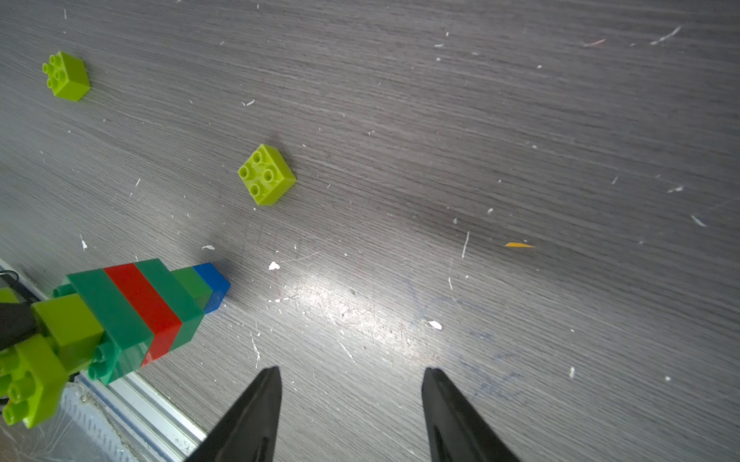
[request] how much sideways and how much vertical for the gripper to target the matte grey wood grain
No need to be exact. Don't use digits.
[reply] right nine centimetres, up seven centimetres
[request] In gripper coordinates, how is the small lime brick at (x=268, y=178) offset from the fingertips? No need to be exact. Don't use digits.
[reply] left seven centimetres, up three centimetres, forward thirteen centimetres
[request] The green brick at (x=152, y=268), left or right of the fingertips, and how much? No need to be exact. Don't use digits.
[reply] left sixteen centimetres
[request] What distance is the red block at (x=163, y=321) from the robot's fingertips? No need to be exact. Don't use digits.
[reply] sixteen centimetres
